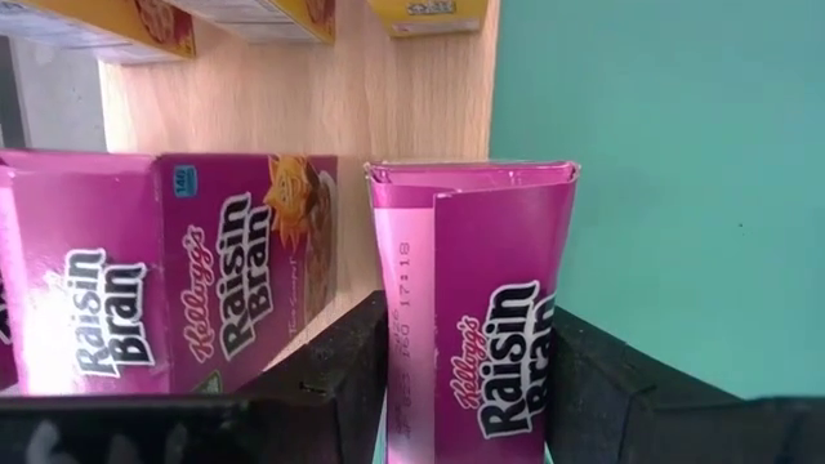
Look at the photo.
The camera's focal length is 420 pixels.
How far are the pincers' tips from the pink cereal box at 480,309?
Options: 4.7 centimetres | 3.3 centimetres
3.3 centimetres
